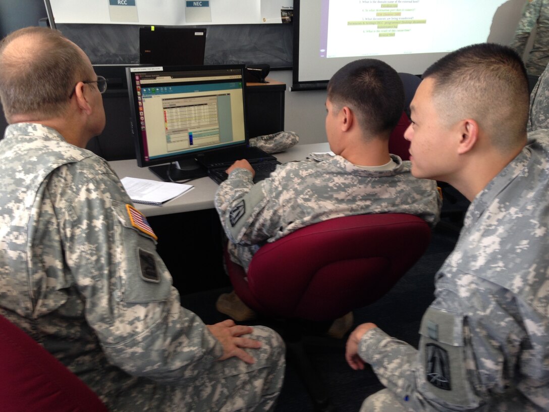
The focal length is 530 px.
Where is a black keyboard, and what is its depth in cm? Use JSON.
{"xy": [257, 167], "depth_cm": 217.2}
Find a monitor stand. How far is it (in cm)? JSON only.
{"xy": [179, 170], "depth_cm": 213.8}
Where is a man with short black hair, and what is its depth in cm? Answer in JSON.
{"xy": [328, 175], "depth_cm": 162.9}
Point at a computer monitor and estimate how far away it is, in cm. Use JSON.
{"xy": [185, 116], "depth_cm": 209.6}
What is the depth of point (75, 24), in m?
3.086
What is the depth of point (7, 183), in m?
1.246
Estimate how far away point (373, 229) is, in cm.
146.6
